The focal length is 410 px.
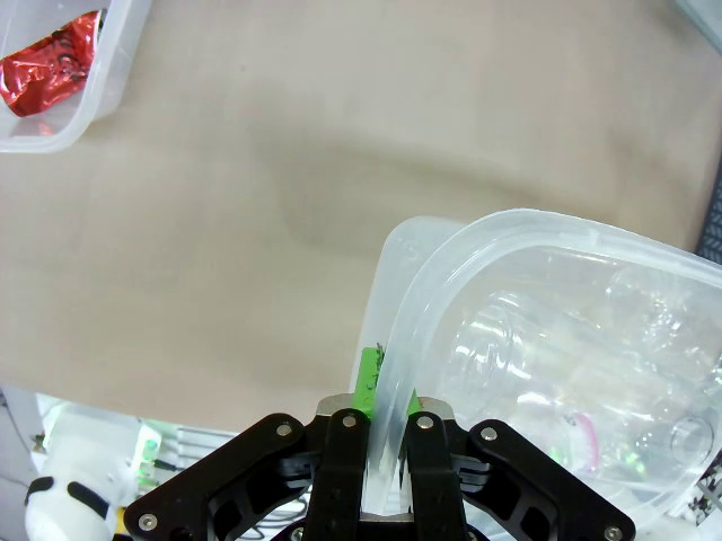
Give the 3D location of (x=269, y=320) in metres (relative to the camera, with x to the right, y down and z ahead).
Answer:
(-0.081, 0.039, 0.352)

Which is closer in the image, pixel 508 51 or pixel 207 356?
pixel 508 51

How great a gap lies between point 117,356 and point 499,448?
0.36m

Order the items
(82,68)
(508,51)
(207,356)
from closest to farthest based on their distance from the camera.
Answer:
(82,68) → (508,51) → (207,356)

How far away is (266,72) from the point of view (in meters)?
0.28

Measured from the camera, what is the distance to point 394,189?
332 mm

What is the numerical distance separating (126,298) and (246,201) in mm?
139

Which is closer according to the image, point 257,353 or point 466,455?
point 466,455

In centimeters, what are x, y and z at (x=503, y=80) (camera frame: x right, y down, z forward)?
(12.4, -17.1, 31.4)

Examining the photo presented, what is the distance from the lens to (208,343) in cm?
34.9

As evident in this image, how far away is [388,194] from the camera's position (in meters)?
0.33

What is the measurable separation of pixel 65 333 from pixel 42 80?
0.756ft

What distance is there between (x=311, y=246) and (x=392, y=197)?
0.254 feet

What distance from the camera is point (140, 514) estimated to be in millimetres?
68

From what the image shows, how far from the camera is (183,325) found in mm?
338

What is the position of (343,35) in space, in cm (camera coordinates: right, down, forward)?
(-1.4, -18.6, 27.8)

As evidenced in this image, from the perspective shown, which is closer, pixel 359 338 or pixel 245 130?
pixel 245 130

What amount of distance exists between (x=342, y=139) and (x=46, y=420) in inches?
22.28

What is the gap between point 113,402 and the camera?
0.35 m

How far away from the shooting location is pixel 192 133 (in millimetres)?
284

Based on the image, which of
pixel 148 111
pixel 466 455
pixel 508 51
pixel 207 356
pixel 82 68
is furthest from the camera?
pixel 207 356

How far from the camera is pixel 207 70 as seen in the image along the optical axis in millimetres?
268

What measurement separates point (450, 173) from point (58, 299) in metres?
0.37
